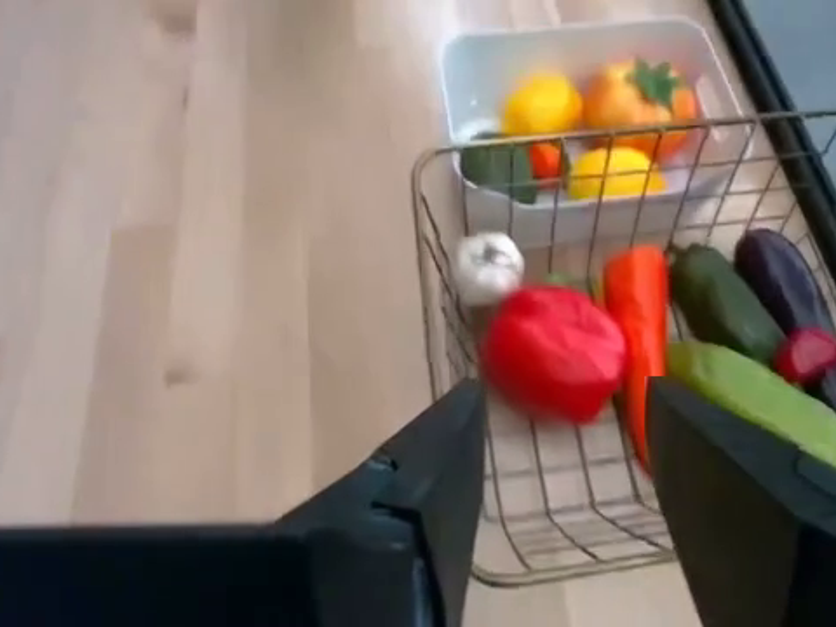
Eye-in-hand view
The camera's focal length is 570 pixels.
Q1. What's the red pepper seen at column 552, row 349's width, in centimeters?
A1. I'd put it at 7.9 centimeters.

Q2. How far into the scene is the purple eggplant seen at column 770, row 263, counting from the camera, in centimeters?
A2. 37.7 centimeters from the camera.

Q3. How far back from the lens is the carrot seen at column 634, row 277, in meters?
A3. About 0.356 meters from the camera.

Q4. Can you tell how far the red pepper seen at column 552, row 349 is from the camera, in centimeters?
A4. The camera is 31.1 centimeters from the red pepper seen at column 552, row 349.

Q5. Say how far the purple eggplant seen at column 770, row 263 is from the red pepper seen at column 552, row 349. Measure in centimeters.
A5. 17.4 centimeters or so.

